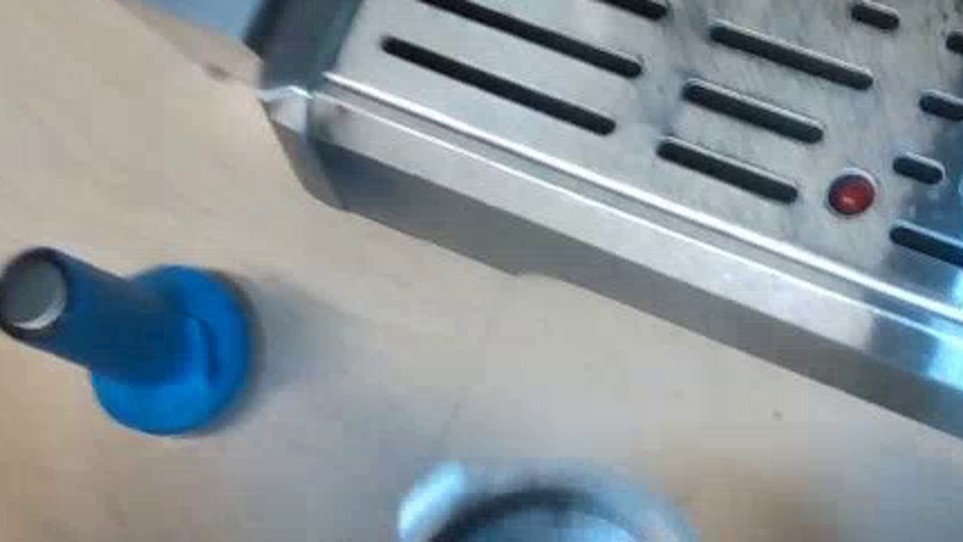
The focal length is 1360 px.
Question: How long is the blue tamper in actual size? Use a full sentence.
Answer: The longest visible dimension of the blue tamper is 7.3 centimeters.

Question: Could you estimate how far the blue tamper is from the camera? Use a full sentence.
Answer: The depth of the blue tamper is 37.9 centimeters.

